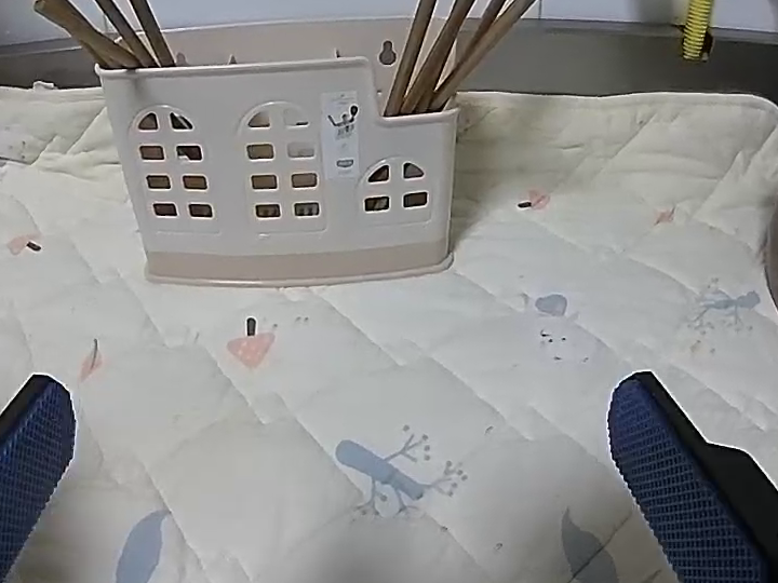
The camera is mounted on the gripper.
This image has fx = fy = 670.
Centring the utensil holder near (x=263, y=174) horizontally in the frame: does it need to travel right or left?
(A) left
(B) right
Answer: B
Is the width of the utensil holder near (x=263, y=174) larger than 400 mm?
(A) No
(B) Yes
Answer: A
